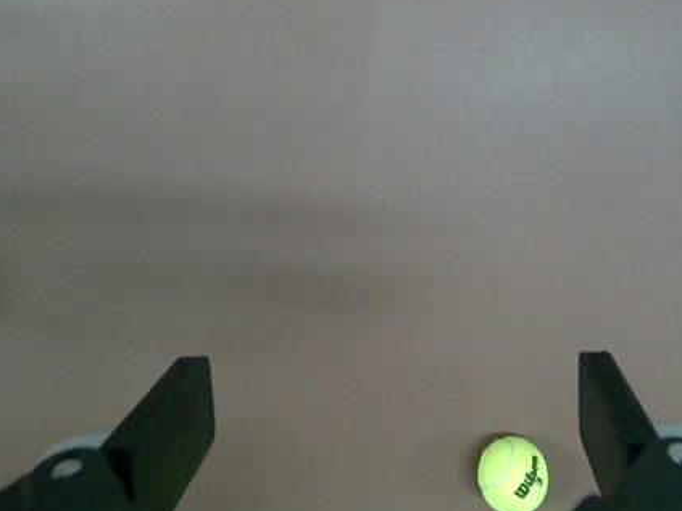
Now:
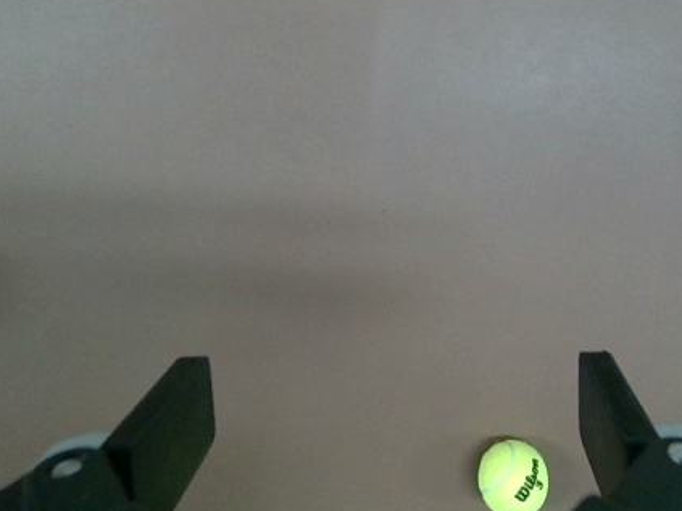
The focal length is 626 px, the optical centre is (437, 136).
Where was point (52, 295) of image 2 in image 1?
[50, 293]
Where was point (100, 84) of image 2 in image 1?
[97, 81]
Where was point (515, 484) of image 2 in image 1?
[514, 481]
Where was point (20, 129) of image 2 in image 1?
[16, 126]
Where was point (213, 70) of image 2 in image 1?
[211, 66]
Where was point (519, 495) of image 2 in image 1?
[519, 492]
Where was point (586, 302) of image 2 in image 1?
[585, 298]
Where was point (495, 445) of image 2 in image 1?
[495, 442]
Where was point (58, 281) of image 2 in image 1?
[56, 278]
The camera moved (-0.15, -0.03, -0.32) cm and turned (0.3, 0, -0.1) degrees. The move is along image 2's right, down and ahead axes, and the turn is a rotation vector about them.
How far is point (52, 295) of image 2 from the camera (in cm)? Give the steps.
Match in image 1: (50, 293)
Lens distortion: small
With the camera's turn undone = (50, 293) rotated by (-0.3, 0, 0.1) degrees = (49, 296)
Shift in x = 49 − 52 = -3 px, too small to triangulate
Depth by eye ≈ 63.5 cm
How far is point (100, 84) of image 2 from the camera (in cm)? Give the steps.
Match in image 1: (97, 81)
Lens distortion: small
With the camera's turn undone = (97, 81) rotated by (-0.3, 0, 0.1) degrees = (97, 84)
Shift in x = 97 − 100 = -3 px, too small to triangulate
Depth by eye ≈ 62.7 cm
